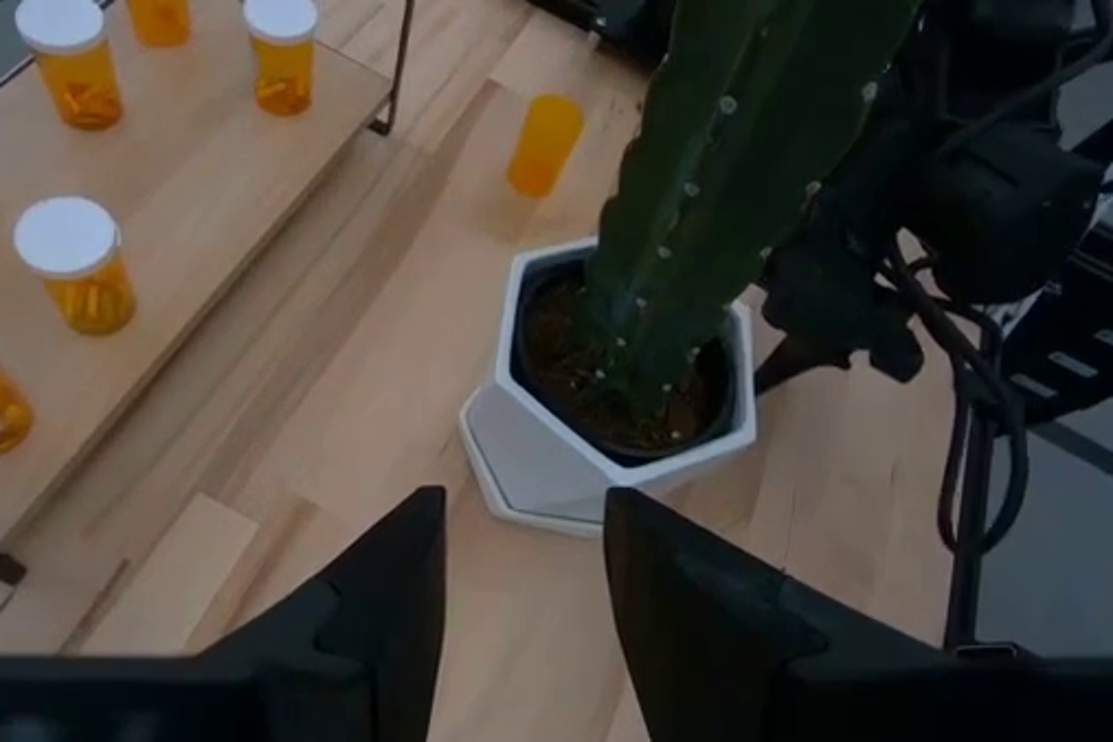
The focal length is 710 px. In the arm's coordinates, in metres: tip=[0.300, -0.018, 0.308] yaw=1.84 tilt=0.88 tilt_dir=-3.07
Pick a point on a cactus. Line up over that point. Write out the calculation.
Cactus: at (760, 91)
Going straight down, the gripper lands at: (356, 716)
Gap right in the picture ≈ 0.076 m
Gap up in the picture ≈ 0.138 m
Picture right, in the arm's axes = (cos(yaw), sin(yaw)) = (cos(1.84), sin(1.84)) = (-0.266, 0.964)
Picture up, in the arm's axes = (-sin(yaw), cos(yaw)) = (-0.964, -0.266)
Move = gap right * picture right + gap up * picture up = 0.076 * (-0.266, 0.964) + 0.138 * (-0.964, -0.266) = (-0.153, 0.037) m
New position = tip + move = (0.300, -0.018) + (-0.153, 0.037) = (0.147, 0.019) m
Distance to move = sqrt((-0.153)^2 + 0.037^2) = 0.157 m
Lined up already (within 0.02 m)? 0.157 >= 0.02, so no
